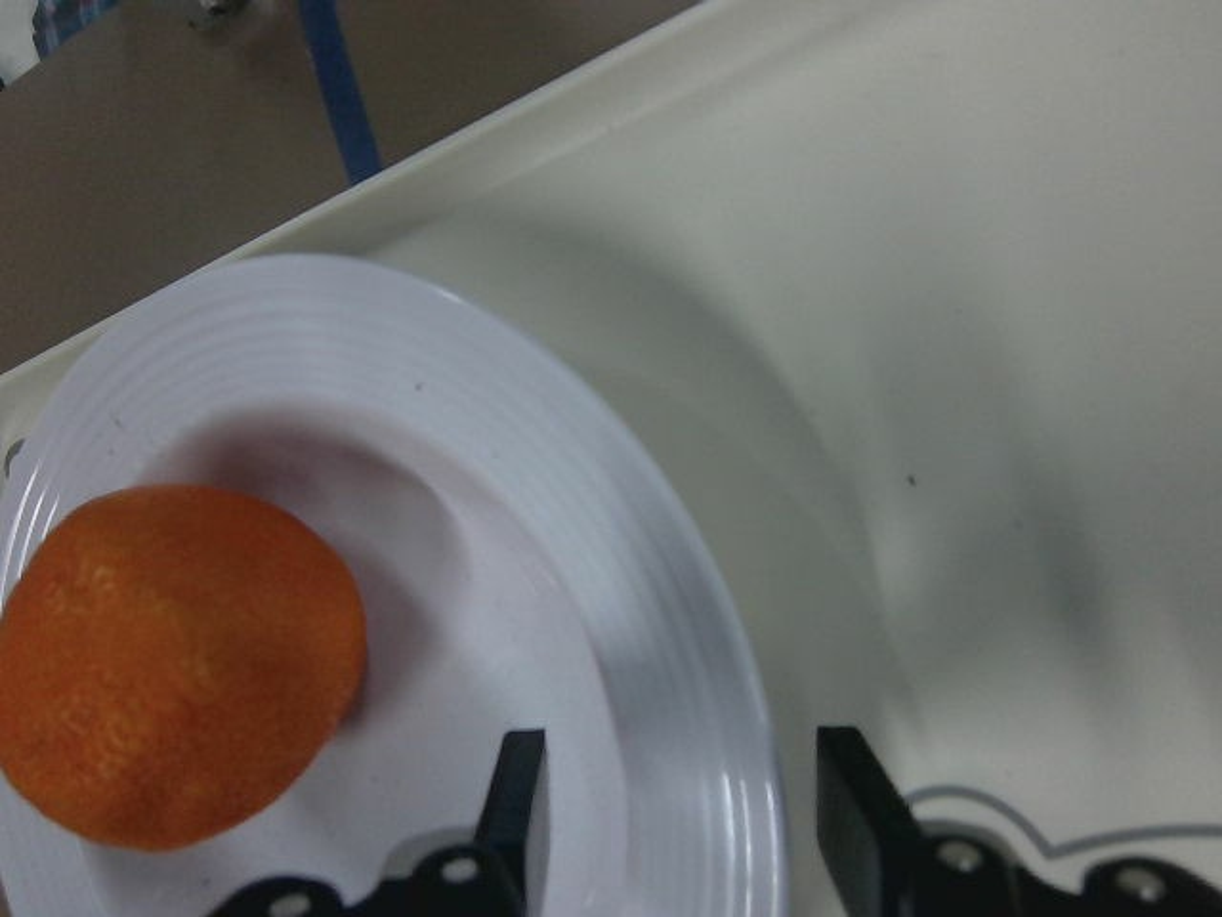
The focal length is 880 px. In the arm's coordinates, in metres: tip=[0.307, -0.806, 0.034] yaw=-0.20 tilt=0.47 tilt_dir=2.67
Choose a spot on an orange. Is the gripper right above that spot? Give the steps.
Orange: pixel (184, 625)
Where the gripper would land: (698, 770)
Offset right in the picture ~ -0.088 m
Offset up in the picture ~ 0.028 m
Picture right, in the arm's axes = (cos(yaw), sin(yaw)) = (cos(-0.20), sin(-0.20)) = (0.980, -0.199)
Picture up, in the arm's axes = (-sin(yaw), cos(yaw)) = (0.199, 0.980)
Move = offset right * picture right + offset up * picture up = -0.088 * (0.980, -0.199) + 0.028 * (0.199, 0.980) = (-0.081, 0.045) m
Goal = tip + move = (0.307, -0.806) + (-0.081, 0.045) = (0.226, -0.761) m
Distance to move = sqrt((-0.081)**2 + 0.045**2) = 0.093 m
Lined up (within 0.02 m)? 0.093 >= 0.02, so no
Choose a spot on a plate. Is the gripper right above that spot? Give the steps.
Plate: pixel (354, 400)
Where the gripper would land: (698, 770)
Offset right in the picture ~ -0.070 m
Offset up in the picture ~ 0.073 m
Picture right, in the arm's axes = (cos(yaw), sin(yaw)) = (cos(-0.20), sin(-0.20)) = (0.980, -0.199)
Picture up, in the arm's axes = (-sin(yaw), cos(yaw)) = (0.199, 0.980)
Move = offset right * picture right + offset up * picture up = -0.070 * (0.980, -0.199) + 0.073 * (0.199, 0.980) = (-0.054, 0.085) m
Goal = tip + move = (0.307, -0.806) + (-0.054, 0.085) = (0.253, -0.721) m
Distance to move = sqrt((-0.054)**2 + 0.085**2) = 0.101 m
Lined up (within 0.02 m)? 0.101 >= 0.02, so no
